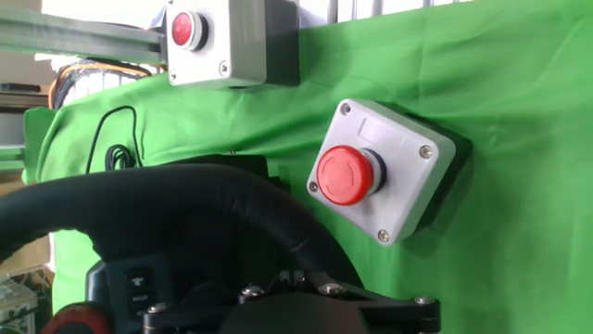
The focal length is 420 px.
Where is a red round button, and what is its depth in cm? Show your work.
Location: (345, 167)
Edge pixels: (323, 154), (364, 196)
Size in the image = √((364 - 323)² + (196 - 154)²) = 59 px
True size ≈ 3.3 cm
Depth = focal length × true size / size in the image = 420 × 3.3 / 59 = 23.5 cm
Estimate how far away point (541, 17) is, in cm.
24.9
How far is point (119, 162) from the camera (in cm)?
50.8
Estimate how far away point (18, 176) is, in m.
1.643
